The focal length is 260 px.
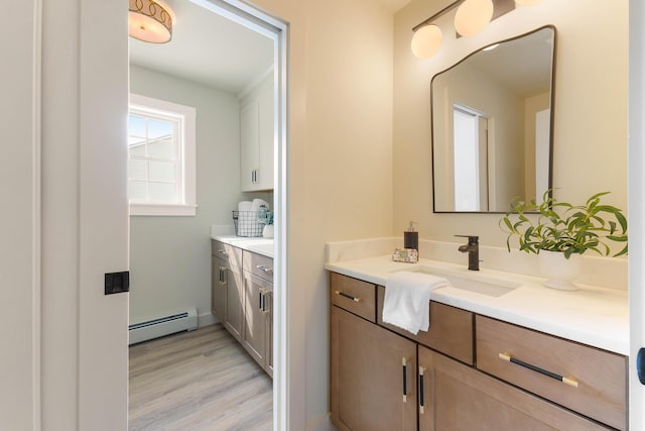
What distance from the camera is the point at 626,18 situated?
929 millimetres

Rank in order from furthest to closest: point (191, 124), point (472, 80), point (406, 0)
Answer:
point (191, 124)
point (406, 0)
point (472, 80)

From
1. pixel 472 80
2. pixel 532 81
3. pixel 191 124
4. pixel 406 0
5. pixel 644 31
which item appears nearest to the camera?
pixel 644 31

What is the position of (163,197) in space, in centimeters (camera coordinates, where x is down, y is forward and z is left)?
(-18, 260, 157)

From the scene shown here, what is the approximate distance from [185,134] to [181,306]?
1.70 m

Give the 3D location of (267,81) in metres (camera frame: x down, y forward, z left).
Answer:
(-1.23, 2.41, 0.51)

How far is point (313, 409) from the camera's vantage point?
1.34 meters

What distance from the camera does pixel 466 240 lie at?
1.40m

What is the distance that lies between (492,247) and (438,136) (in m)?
0.65

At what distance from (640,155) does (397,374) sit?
1008 mm

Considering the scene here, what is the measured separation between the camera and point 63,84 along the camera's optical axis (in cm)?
76

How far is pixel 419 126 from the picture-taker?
1568mm

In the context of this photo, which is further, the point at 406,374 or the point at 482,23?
the point at 482,23

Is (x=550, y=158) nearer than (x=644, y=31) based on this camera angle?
No

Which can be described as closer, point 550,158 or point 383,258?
point 550,158

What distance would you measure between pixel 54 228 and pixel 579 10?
77.3 inches

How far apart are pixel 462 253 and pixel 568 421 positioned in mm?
809

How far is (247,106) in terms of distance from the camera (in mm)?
2797

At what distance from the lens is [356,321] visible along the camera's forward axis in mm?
1231

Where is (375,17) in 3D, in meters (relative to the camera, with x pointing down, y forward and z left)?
(-1.23, 1.63, -0.33)

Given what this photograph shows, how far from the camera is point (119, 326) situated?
84 cm

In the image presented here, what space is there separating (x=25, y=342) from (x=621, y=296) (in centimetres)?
179

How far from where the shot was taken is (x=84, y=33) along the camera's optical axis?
2.58 ft
